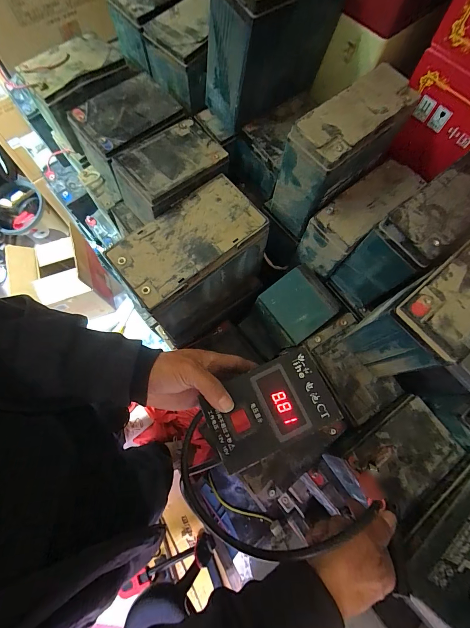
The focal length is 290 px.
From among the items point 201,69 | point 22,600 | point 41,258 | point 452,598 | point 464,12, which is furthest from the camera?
point 41,258

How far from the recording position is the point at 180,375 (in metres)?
0.322

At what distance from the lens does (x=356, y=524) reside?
0.893 feet

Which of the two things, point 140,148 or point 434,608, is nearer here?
point 434,608

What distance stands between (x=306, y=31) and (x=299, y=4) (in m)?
0.066

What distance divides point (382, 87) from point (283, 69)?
8.16 inches

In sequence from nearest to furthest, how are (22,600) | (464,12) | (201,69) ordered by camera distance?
(22,600) → (464,12) → (201,69)

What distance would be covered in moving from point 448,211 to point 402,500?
14.18 inches

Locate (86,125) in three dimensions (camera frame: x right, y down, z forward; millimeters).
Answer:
(-217, -275, 423)

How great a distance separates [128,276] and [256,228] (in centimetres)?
19.6

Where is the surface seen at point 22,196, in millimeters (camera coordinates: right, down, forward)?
(-959, -528, 1302)

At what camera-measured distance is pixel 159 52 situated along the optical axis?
0.455 metres

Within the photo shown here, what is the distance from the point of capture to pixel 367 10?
0.405 metres

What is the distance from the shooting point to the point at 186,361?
330 mm

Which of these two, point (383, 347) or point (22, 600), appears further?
point (383, 347)

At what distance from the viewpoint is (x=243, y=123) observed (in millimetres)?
462

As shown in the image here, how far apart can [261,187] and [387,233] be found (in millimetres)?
255

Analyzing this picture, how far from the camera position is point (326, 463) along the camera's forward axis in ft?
1.506

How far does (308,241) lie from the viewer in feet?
1.511

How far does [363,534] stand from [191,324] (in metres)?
0.388

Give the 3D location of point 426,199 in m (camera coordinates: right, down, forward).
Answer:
(0.226, -0.135, 0.342)

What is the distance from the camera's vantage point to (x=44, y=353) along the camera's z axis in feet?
0.994

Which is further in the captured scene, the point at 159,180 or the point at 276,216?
the point at 276,216
